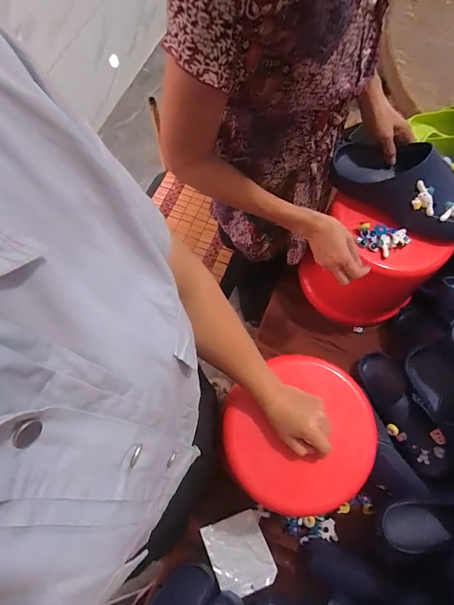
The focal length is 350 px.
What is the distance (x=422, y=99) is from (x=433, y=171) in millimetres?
698

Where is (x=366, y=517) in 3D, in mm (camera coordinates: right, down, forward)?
(296, 455, 689)

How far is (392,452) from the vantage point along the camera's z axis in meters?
0.644

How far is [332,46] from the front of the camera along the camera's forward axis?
15.75 inches

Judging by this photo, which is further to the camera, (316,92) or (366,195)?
(366,195)

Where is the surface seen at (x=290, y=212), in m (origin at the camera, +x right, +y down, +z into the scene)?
(0.106, -0.145, 0.572)

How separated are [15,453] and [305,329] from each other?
2.440 ft

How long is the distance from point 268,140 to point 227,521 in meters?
0.719

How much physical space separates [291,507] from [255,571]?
30.2cm

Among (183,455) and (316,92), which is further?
(316,92)

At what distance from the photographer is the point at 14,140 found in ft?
0.621

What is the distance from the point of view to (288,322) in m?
0.861

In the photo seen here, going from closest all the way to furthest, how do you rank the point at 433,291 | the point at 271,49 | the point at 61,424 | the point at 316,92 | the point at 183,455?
the point at 61,424 → the point at 183,455 → the point at 271,49 → the point at 316,92 → the point at 433,291

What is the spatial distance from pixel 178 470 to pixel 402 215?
582 millimetres

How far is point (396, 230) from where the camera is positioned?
2.085 ft

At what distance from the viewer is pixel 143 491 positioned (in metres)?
0.251

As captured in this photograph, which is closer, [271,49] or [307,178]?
[271,49]

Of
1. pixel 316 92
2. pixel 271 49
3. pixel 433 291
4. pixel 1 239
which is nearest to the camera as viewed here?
pixel 1 239

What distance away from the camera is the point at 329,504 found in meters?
0.491

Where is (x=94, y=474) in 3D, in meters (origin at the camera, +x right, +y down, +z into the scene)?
(-0.081, 0.108, 0.215)

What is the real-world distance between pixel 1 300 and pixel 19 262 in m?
0.021

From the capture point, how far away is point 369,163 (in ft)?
2.192

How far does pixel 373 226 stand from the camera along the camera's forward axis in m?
0.643
